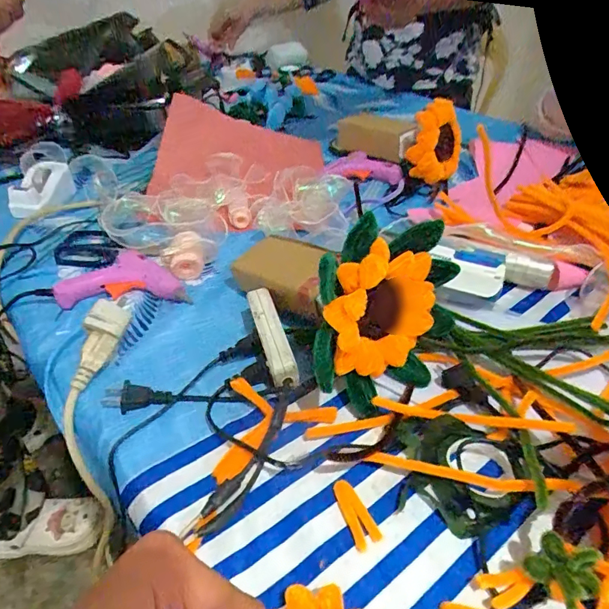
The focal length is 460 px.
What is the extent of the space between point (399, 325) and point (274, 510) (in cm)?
18.4

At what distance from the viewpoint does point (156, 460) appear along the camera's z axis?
0.35 m

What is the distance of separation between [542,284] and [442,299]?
0.13m

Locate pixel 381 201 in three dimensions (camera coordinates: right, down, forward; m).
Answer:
(0.111, -0.149, 0.663)

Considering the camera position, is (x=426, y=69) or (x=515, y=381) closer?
(x=515, y=381)

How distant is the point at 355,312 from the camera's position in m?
0.37

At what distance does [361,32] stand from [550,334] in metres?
0.90

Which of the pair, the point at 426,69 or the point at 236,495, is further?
the point at 426,69

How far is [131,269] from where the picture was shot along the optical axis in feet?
1.68

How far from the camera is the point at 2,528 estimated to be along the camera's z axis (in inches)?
37.60

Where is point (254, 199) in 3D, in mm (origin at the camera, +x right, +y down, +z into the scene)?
(-69, -145, 630)

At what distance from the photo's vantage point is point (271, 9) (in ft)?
4.55

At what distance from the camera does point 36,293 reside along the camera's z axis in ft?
1.62

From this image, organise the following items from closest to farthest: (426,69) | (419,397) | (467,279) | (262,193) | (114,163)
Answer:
(419,397)
(467,279)
(262,193)
(114,163)
(426,69)

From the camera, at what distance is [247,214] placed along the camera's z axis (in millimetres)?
629

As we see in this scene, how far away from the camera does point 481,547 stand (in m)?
0.31

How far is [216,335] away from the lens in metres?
0.46

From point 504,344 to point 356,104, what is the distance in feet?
2.79

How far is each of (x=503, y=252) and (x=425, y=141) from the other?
25.8cm

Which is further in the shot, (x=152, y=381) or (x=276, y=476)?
(x=152, y=381)

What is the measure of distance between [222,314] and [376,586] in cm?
29.0

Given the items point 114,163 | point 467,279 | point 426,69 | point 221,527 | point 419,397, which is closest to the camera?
point 221,527

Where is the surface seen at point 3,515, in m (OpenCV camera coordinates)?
(-0.625, 0.437, 0.949)
